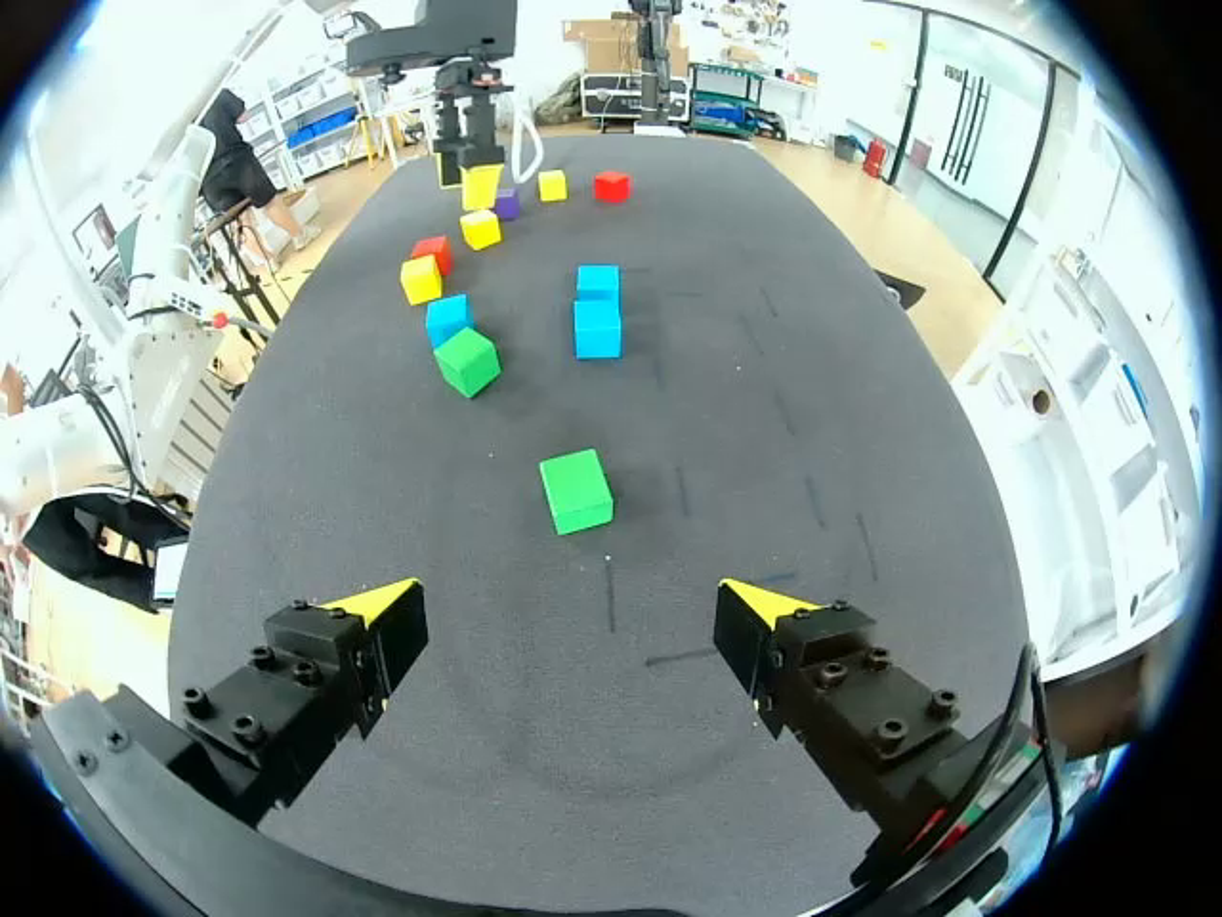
### If the camera focused exactly on the red cube @ (x=613, y=186), would the green cube @ (x=575, y=482) be blurred because it lies behind the focus or in front of the focus?
In front of the focus

### A rope from the camera is just long enough to reach the green cube @ (x=575, y=482). Would it reach the yellow cube @ (x=417, y=276) too?
No

### After flipping this image so top swaps with bottom, is the yellow cube @ (x=417, y=276) on the right or left?
Left

### Shove the red cube @ (x=613, y=186) away from the yellow cube @ (x=417, y=276): does it go right or left in this picture?
Right

### If a level laser beam moves upward across the image from its bottom, which of the blue cube @ (x=447, y=319) or the green cube @ (x=575, y=482) does it cross first?
The green cube

